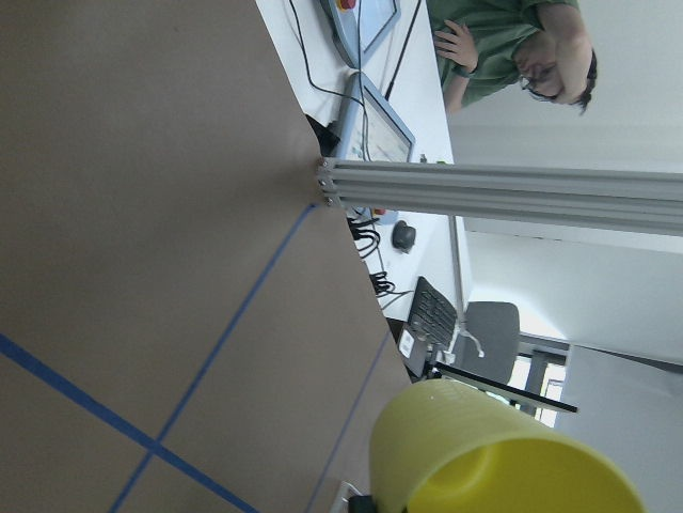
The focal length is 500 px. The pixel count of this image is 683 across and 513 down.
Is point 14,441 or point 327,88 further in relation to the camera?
point 327,88

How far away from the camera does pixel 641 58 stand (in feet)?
7.265

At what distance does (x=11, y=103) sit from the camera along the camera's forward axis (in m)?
0.332

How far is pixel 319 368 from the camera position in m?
0.749

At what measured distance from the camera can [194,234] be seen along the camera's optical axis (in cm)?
49.1

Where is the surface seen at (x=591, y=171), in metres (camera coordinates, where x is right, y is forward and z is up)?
(0.257, 0.510, 0.090)

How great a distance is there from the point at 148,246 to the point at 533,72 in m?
1.494

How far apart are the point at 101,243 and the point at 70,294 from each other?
47 mm

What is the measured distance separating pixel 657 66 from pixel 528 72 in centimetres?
106.6

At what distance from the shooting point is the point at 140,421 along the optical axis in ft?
1.525

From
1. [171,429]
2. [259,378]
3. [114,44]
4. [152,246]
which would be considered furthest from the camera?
[259,378]

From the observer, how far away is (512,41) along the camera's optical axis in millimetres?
1566

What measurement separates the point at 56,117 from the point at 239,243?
0.230m

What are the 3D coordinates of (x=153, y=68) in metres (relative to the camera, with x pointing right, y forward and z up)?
(-0.162, 0.424, 0.163)

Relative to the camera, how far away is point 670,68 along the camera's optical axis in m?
2.202

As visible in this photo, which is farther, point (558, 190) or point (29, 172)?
point (558, 190)

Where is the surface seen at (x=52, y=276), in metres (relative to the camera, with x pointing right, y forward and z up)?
(-0.218, 0.373, -0.013)

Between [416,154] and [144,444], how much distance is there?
0.951 meters

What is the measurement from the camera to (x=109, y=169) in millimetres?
401

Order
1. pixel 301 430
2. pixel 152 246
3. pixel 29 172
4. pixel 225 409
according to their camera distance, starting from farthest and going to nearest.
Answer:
pixel 301 430
pixel 225 409
pixel 152 246
pixel 29 172

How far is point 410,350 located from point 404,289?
0.568 ft

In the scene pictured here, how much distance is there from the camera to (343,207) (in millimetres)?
689

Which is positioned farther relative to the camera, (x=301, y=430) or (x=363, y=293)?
(x=363, y=293)
